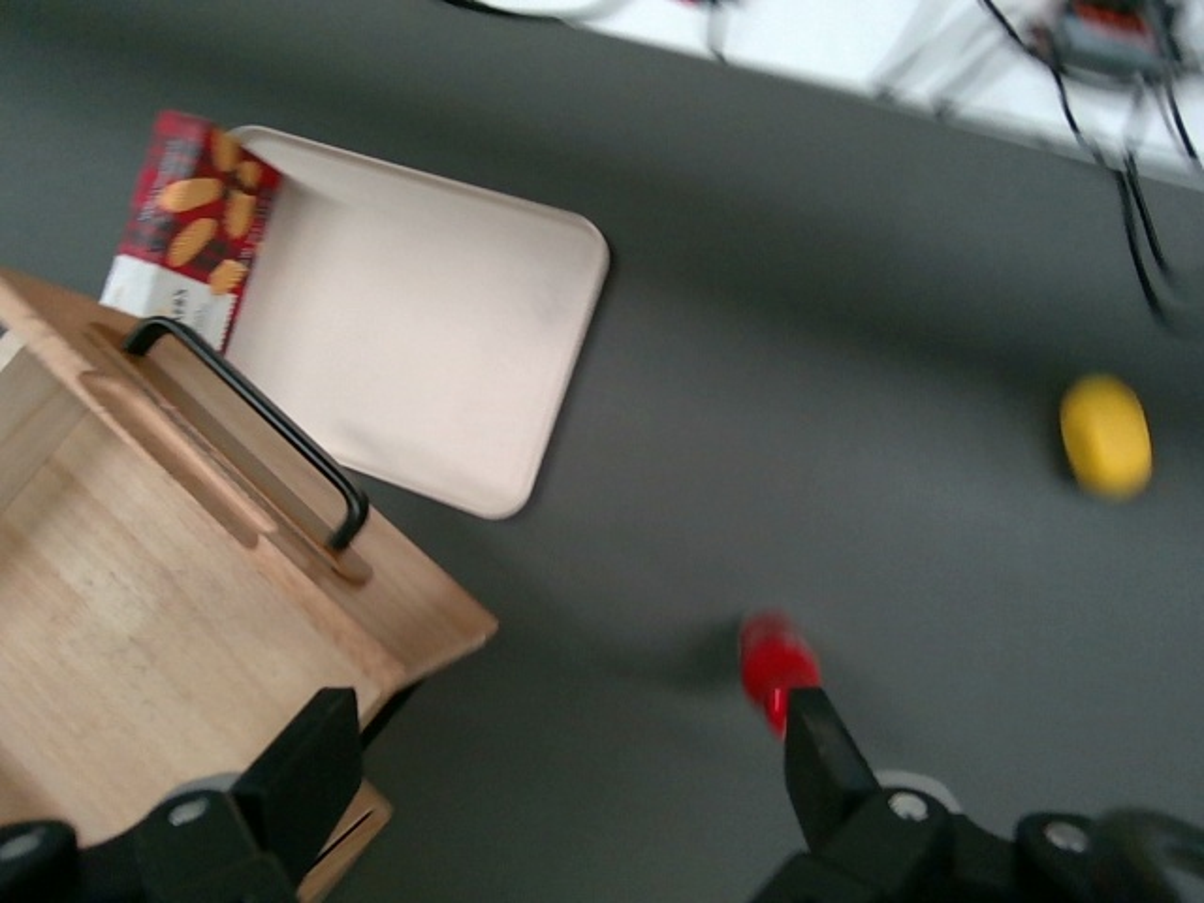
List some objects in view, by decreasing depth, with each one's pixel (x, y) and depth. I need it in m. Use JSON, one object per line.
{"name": "yellow oval object", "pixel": [228, 275], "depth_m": 0.651}
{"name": "white rectangular tray", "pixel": [427, 332], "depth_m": 0.646}
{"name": "yellow oval object", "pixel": [239, 207], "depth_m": 0.644}
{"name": "yellow oval object", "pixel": [249, 172], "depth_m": 0.642}
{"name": "yellow oval object", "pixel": [196, 236], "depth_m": 0.610}
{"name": "yellow oval object", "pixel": [224, 147], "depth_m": 0.609}
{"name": "red almond chocolate package", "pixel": [194, 232], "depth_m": 0.606}
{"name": "yellow oval object", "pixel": [185, 194], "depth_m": 0.588}
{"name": "yellow oval object", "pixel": [1107, 441], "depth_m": 0.537}
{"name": "red plastic object", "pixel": [776, 659], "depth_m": 0.493}
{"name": "wooden box", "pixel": [174, 591], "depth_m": 0.403}

